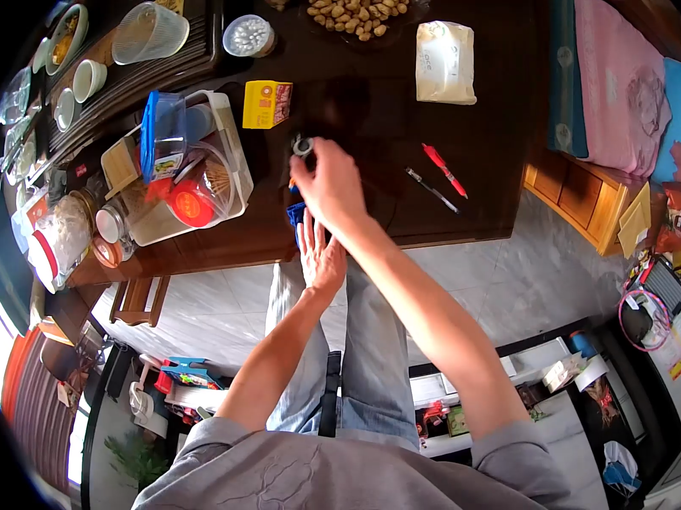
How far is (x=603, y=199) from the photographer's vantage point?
479mm

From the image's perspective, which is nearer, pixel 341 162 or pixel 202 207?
pixel 341 162

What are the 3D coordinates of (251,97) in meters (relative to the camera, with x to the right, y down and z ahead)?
(-0.120, -0.198, 0.277)

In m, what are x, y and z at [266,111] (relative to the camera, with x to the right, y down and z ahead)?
(-0.100, -0.180, 0.289)

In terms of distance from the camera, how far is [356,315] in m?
0.65

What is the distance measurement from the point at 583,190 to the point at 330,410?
98.0 cm

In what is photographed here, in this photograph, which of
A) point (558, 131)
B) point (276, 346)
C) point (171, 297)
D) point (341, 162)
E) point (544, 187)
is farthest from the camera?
point (171, 297)

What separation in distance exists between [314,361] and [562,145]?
3.385ft

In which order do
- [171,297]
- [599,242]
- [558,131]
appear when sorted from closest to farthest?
[599,242] < [558,131] < [171,297]

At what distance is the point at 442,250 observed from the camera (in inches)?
48.94

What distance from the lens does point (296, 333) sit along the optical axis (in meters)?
0.41

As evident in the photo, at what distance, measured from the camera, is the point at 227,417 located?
255 millimetres

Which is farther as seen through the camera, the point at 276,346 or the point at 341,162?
the point at 276,346

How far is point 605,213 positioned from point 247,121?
94.5cm

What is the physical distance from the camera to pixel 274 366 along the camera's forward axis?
13.60 inches

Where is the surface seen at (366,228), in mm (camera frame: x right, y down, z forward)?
(30, -31, 303)

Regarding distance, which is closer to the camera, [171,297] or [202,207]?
[202,207]

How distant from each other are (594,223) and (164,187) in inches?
43.92

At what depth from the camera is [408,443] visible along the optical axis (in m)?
0.41

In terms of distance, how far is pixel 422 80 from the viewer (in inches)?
12.83

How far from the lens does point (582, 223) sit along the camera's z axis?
601 millimetres

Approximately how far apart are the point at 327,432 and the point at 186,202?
1.468 ft

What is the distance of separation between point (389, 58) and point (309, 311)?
2.576 feet
